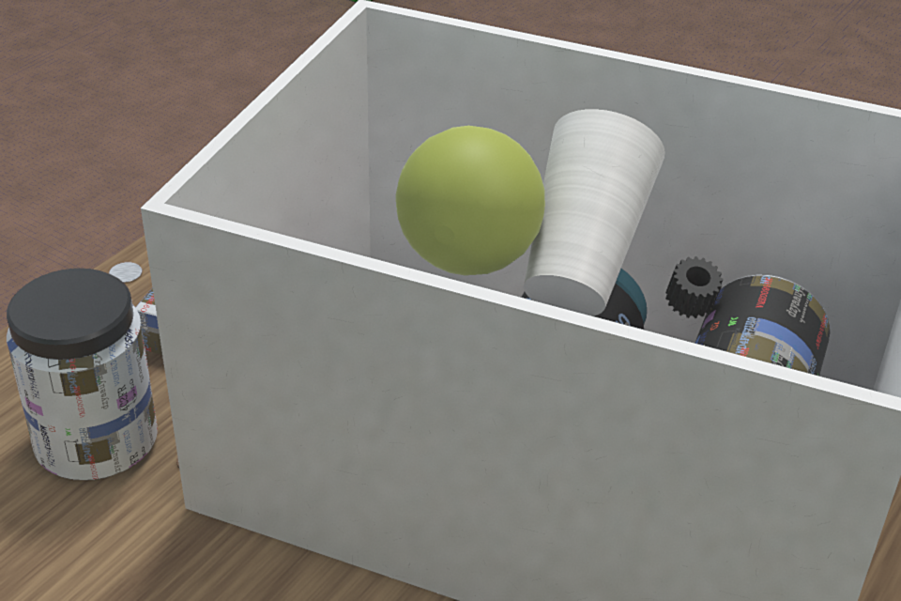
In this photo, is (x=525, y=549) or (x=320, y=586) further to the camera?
(x=320, y=586)

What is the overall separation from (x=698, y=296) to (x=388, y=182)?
254 mm

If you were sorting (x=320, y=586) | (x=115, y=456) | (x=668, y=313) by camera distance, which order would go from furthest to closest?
(x=668, y=313)
(x=115, y=456)
(x=320, y=586)

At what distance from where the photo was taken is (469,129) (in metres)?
0.694

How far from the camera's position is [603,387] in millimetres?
604

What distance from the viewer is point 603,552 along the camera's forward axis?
2.197 ft

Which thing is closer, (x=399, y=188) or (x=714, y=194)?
(x=399, y=188)

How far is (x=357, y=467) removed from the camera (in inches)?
27.74

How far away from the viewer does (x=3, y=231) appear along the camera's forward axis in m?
2.516

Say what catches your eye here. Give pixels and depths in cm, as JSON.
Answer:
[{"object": "jar", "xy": [82, 373], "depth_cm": 74.7}, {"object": "coin", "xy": [127, 271], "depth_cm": 97.0}]

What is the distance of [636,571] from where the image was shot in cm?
66.9

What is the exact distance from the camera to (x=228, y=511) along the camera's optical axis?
77.3 centimetres

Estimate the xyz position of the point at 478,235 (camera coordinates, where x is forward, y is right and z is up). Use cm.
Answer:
(67.7, 1.4, 3.4)

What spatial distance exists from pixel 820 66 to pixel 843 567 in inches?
106.25

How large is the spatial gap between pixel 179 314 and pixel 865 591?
42.2 centimetres

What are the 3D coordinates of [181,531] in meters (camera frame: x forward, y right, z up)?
(0.776, -0.160, -0.138)

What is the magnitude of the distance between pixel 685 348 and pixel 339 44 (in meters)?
0.341

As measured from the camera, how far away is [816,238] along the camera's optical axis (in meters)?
0.807
